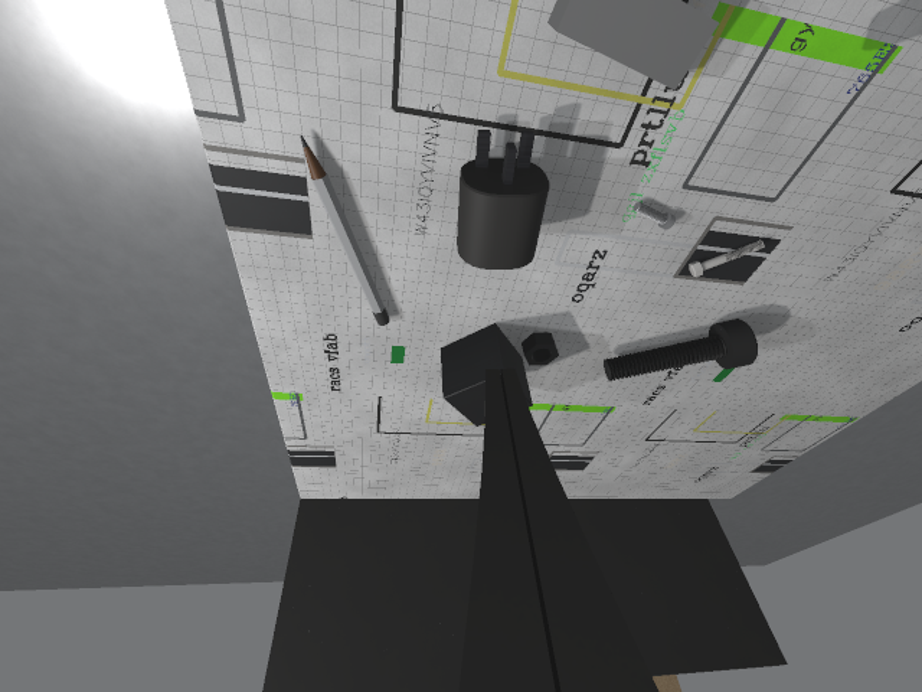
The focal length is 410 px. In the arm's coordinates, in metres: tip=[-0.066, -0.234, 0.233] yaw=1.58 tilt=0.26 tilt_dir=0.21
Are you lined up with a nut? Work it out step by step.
Nut: at (542, 355)
Going straight down, the gripper lands at: (458, 142)
Gap right in the picture ≈ 0.065 m
Gap up in the picture ≈ -0.171 m
Picture right, in the arm's axes = (cos(yaw), sin(yaw)) = (cos(1.58), sin(1.58)) = (-0.009, 1.000)
Picture up, in the arm's axes = (-sin(yaw), cos(yaw)) = (-1.000, -0.009)
Move = gap right × picture right + gap up × picture up = 0.065 × (-0.009, 1.000) + (-0.171) × (-1.000, -0.009) = (0.170, 0.067) m
New position = tip + move = (-0.066, -0.234) + (0.170, 0.067) = (0.104, -0.167) m
Distance to move = √(0.170² + 0.067²) = 0.183 m
Lined up (within 0.02 m)? 0.183 ≥ 0.02, so no
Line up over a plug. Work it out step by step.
Plug: at (500, 205)
Going straight down, the gripper lands at: (458, 142)
Gap right in the picture ≈ 0.017 m
Gap up in the picture ≈ -0.013 m
Picture right, in the arm's axes = (cos(yaw), sin(yaw)) = (cos(1.58), sin(1.58)) = (-0.009, 1.000)
Picture up, in the arm's axes = (-sin(yaw), cos(yaw)) = (-1.000, -0.009)
Move = gap right × picture right + gap up × picture up = 0.017 × (-0.009, 1.000) + (-0.013) × (-1.000, -0.009) = (0.013, 0.017) m
New position = tip + move = (-0.066, -0.234) + (0.013, 0.017) = (-0.053, -0.217) m
Distance to move = √(0.013² + 0.017²) = 0.021 m
Already lined up (within 0.02 m)? 0.021 ≥ 0.02, so no
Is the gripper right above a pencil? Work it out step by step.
Pencil: at (345, 234)
Going straight down, the gripper lands at: (458, 142)
Gap right in the picture ≈ -0.069 m
Gap up in the picture ≈ -0.045 m
Picture right, in the arm's axes = (cos(yaw), sin(yaw)) = (cos(1.58), sin(1.58)) = (-0.009, 1.000)
Picture up, in the arm's axes = (-sin(yaw), cos(yaw)) = (-1.000, -0.009)
Move = gap right × picture right + gap up × picture up = -0.069 × (-0.009, 1.000) + (-0.045) × (-1.000, -0.009) = (0.046, -0.069) m
New position = tip + move = (-0.066, -0.234) + (0.046, -0.069) = (-0.020, -0.303) m
Distance to move = √(0.046² + (-0.069)²) = 0.083 m
Lined up (within 0.02 m)? 0.083 ≥ 0.02, so no
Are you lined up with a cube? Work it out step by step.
Cube: at (470, 369)
Going straight down, the gripper lands at: (458, 142)
Gap right in the picture ≈ 0.004 m
Gap up in the picture ≈ -0.148 m
Picture right, in the arm's axes = (cos(yaw), sin(yaw)) = (cos(1.58), sin(1.58)) = (-0.009, 1.000)
Picture up, in the arm's axes = (-sin(yaw), cos(yaw)) = (-1.000, -0.009)
Move = gap right × picture right + gap up × picture up = 0.004 × (-0.009, 1.000) + (-0.148) × (-1.000, -0.009) = (0.148, 0.005) m
New position = tip + move = (-0.066, -0.234) + (0.148, 0.005) = (0.082, -0.229) m
Distance to move = √(0.148² + 0.005²) = 0.148 m
Lined up (within 0.02 m)? 0.148 ≥ 0.02, so no
